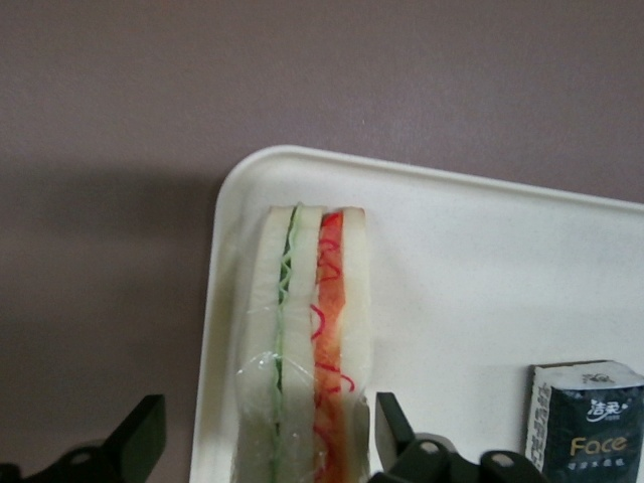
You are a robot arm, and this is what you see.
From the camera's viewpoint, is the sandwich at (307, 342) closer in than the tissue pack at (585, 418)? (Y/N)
Y

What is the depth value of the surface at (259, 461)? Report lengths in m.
approx. 0.136 meters

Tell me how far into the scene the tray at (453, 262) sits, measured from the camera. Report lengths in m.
approx. 0.213 meters

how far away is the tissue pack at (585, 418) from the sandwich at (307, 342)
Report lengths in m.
approx. 0.158 meters

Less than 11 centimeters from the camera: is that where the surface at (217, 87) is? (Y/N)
N

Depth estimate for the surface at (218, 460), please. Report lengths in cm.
approx. 21.9 centimeters

